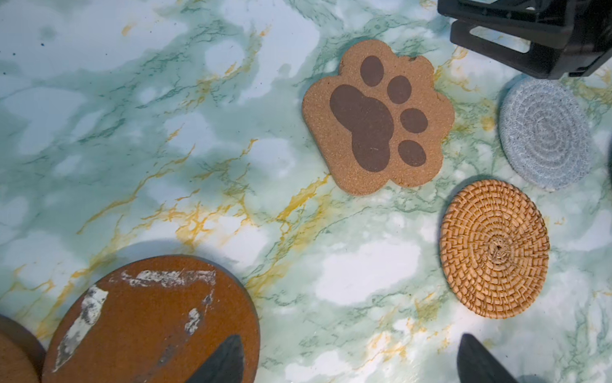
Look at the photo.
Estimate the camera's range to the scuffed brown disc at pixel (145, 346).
18 cm
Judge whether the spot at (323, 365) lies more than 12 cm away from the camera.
Yes
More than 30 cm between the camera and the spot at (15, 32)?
No
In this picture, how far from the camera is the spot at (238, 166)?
21 cm
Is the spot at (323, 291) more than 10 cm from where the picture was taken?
Yes
